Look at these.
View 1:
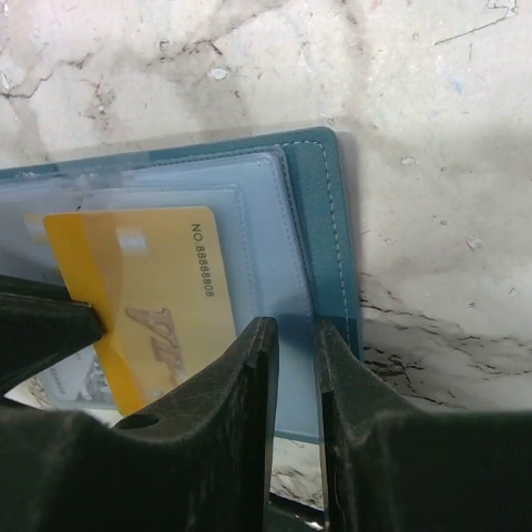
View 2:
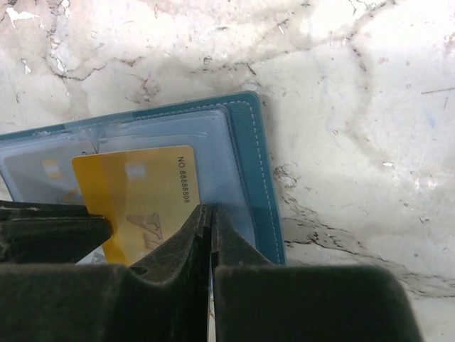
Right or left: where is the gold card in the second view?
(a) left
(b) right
a
